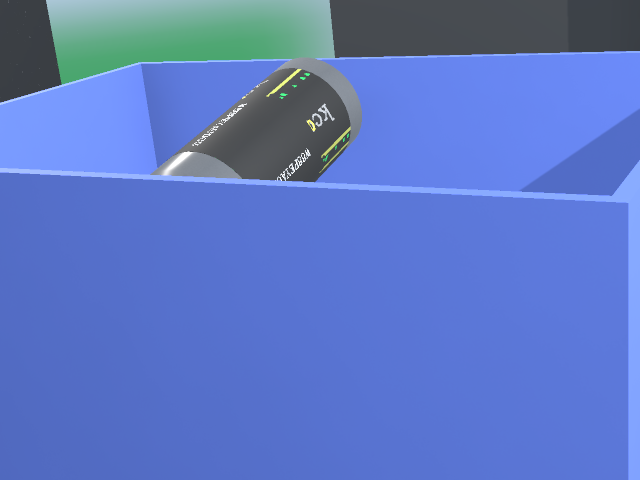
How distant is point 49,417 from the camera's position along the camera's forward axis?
17.10 inches

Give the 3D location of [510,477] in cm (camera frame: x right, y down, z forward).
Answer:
(6.4, 8.0, 33.0)

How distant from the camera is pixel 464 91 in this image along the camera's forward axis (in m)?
0.563

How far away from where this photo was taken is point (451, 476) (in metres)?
0.341

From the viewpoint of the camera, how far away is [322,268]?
1.109 ft

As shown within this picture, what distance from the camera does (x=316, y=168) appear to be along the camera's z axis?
0.519m

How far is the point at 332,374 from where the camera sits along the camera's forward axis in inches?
13.83

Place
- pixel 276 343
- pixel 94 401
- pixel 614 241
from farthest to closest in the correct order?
pixel 94 401
pixel 276 343
pixel 614 241

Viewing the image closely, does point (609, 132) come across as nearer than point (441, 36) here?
Yes

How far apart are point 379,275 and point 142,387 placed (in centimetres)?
12.6

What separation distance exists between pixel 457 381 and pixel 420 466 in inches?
1.54

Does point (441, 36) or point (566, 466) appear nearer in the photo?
point (566, 466)

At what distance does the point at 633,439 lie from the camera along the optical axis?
0.312 metres

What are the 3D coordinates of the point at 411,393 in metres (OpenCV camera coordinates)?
(0.031, 0.053, 0.338)

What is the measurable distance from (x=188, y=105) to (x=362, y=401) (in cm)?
35.8

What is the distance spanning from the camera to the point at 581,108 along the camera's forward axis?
0.535m

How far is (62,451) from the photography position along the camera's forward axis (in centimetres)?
43.8

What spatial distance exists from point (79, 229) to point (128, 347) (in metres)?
0.051

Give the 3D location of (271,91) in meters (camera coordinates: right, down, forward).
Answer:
(-0.026, -0.078, 0.519)

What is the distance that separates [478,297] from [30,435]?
23.5cm

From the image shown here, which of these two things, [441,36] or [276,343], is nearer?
[276,343]

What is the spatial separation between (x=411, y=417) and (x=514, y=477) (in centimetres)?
4.0

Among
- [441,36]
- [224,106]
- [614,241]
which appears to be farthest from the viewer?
[441,36]
